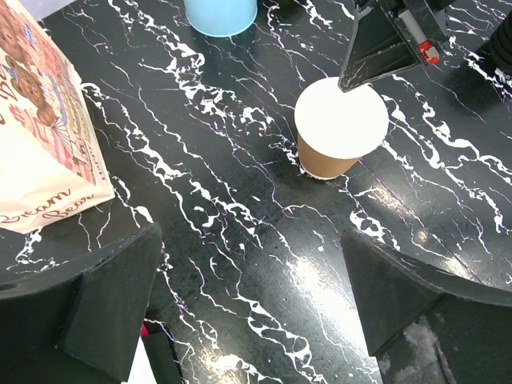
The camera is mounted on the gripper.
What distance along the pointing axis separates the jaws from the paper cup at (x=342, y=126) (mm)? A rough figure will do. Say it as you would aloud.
one hundred sixty-one millimetres
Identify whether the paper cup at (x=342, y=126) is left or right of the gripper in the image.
right
